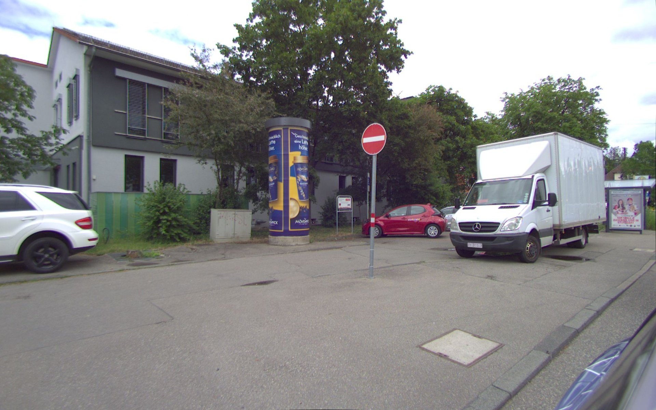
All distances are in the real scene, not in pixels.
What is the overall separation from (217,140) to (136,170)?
1148 centimetres

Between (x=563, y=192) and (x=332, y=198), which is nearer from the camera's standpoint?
(x=563, y=192)

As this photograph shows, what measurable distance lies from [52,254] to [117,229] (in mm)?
5390

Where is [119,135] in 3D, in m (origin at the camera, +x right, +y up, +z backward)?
(-8.95, 2.78, -14.84)

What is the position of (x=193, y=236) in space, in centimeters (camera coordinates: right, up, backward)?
(-485, -127, -1269)

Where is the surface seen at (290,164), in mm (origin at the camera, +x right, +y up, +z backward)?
(-1114, 1177, -11382)

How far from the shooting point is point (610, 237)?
46.9ft

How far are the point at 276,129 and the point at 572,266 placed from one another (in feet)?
29.5

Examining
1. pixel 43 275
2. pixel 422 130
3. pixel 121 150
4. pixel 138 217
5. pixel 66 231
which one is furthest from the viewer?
pixel 422 130

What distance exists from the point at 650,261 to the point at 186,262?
11890mm

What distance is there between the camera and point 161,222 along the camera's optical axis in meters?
11.4

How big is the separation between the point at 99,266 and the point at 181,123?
5.70 meters

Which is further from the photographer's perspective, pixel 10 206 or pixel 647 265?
pixel 647 265

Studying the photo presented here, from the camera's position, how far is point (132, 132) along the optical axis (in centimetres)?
1597

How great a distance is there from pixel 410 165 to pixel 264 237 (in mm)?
9590

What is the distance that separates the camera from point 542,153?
932 cm

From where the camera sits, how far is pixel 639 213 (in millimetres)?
17124

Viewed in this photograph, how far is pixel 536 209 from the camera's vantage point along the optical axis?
28.1 feet

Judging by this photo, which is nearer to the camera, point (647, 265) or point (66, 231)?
point (66, 231)

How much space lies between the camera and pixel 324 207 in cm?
2036

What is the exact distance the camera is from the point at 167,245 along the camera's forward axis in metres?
10.9

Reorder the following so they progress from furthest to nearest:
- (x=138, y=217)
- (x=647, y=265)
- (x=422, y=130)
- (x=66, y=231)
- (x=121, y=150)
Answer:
(x=422, y=130) → (x=121, y=150) → (x=138, y=217) → (x=647, y=265) → (x=66, y=231)

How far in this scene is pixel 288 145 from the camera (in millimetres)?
11369
